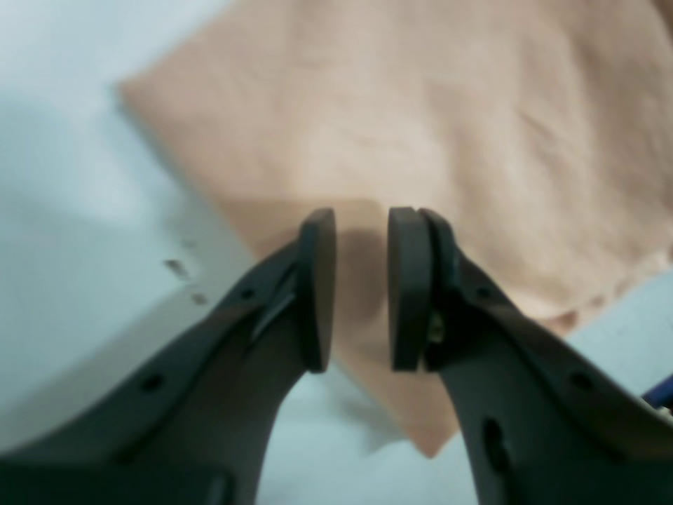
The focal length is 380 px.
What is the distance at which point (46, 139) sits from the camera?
0.15 m

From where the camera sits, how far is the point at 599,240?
164 millimetres

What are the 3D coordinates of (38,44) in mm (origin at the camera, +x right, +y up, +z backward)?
(-108, 75, -148)

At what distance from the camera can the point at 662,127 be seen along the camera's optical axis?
158 millimetres

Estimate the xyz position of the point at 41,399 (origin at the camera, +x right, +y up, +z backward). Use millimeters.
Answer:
(-130, -65, -178)

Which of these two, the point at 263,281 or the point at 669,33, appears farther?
the point at 669,33

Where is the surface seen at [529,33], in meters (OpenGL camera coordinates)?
(0.077, 0.088, -0.146)

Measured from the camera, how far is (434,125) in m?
0.15

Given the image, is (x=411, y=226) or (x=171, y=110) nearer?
(x=411, y=226)

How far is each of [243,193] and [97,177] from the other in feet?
0.18

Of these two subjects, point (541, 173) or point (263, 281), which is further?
point (541, 173)

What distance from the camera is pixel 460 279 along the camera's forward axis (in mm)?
87

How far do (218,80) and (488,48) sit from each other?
106 mm

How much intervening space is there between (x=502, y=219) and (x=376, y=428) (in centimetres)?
11.5

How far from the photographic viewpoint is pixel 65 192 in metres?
0.16

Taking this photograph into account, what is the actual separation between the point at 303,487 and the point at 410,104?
0.19 m

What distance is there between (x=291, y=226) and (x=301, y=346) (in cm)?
7.2

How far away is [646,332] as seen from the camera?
0.596 feet

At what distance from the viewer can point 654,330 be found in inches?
7.15

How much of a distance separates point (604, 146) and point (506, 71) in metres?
0.06

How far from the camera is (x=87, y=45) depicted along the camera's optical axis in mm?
147
